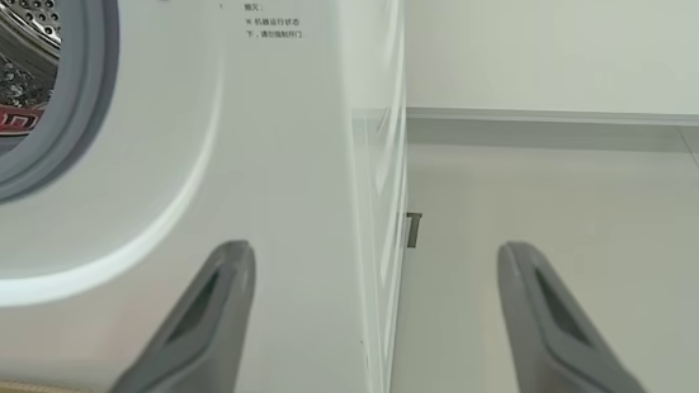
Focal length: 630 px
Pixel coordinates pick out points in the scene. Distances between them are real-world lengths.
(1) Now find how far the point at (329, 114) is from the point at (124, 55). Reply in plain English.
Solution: Approximately 11.9 cm.
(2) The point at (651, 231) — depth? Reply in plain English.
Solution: Roughly 83.7 cm.
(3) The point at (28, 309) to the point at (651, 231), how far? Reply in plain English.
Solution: It's about 75.5 cm.
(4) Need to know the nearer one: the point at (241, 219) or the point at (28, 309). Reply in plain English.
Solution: That's the point at (241, 219).
